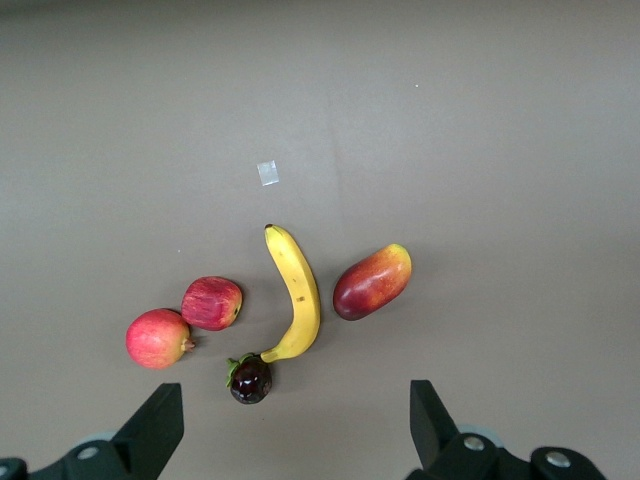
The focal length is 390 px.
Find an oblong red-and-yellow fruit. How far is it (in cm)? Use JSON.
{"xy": [373, 282], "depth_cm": 49.0}
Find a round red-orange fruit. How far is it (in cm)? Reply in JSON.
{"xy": [157, 338], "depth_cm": 49.2}
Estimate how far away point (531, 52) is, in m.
0.507
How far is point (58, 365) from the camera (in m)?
0.567
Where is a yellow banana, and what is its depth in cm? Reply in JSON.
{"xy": [297, 297], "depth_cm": 51.2}
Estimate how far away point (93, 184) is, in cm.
53.4
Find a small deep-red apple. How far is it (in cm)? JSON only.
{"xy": [212, 302], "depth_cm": 48.9}
